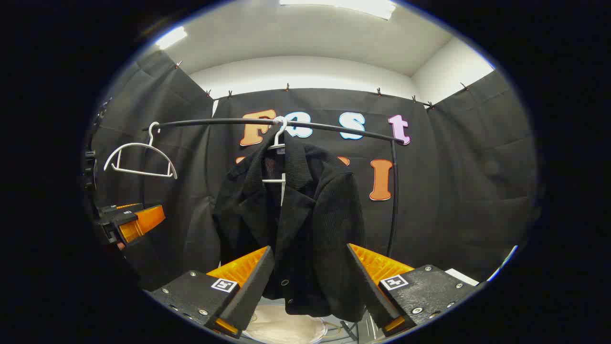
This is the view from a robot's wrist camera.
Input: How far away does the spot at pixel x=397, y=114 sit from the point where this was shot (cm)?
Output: 101.9
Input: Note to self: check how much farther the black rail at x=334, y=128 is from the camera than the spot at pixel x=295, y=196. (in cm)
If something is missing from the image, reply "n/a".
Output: 15.6
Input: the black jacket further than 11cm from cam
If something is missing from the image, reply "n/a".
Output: yes
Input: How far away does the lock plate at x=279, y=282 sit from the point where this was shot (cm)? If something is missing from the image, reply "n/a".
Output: n/a
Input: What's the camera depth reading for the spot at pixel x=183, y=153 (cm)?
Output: 85.2
